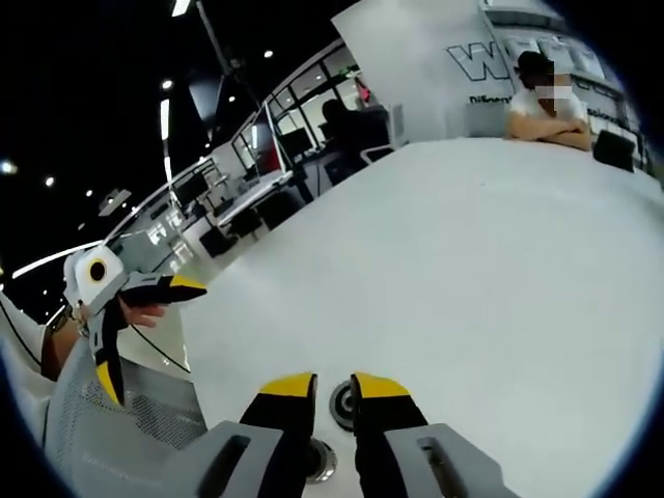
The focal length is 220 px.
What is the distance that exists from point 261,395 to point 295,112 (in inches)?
177.25

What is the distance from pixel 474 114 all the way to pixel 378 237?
7.536 feet

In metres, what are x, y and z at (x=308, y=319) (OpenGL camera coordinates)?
(-0.032, -0.066, -0.260)

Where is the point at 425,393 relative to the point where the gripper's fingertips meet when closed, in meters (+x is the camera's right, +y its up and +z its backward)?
(0.066, -0.038, -0.013)

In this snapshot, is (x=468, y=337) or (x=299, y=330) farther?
(x=299, y=330)

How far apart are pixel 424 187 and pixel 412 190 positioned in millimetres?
30

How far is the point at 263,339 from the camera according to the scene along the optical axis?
0.259 meters

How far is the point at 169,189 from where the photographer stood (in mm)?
3656

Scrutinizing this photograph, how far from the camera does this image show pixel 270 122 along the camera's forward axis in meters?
0.522

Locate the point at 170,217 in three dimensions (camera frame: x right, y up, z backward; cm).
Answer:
(-362.2, 104.2, -379.3)

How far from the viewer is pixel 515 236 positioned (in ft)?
0.713

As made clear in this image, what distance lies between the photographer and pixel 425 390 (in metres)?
0.140

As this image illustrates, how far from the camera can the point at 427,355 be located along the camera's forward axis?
16.4cm

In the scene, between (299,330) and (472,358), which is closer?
(472,358)

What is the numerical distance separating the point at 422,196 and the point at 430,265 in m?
0.217

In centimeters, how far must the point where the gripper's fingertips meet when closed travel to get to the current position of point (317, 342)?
10.4

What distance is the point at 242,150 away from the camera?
434.8 cm

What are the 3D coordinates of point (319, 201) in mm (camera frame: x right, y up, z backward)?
(-47, 188, -641)

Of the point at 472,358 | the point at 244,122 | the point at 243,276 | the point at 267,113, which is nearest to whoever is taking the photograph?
the point at 472,358

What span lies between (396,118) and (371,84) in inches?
31.31

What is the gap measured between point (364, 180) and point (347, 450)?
67.3 centimetres

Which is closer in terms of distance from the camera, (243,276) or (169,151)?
(243,276)

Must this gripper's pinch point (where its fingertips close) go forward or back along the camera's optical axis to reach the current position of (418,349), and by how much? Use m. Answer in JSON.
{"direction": "forward", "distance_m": 0.048}

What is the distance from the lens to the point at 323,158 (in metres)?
1.944

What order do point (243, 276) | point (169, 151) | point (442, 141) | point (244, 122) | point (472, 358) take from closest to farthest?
point (472, 358)
point (243, 276)
point (442, 141)
point (169, 151)
point (244, 122)

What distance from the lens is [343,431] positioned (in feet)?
0.449

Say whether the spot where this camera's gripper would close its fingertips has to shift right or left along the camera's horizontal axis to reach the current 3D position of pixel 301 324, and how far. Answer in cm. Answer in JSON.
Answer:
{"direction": "left", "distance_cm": 4.4}
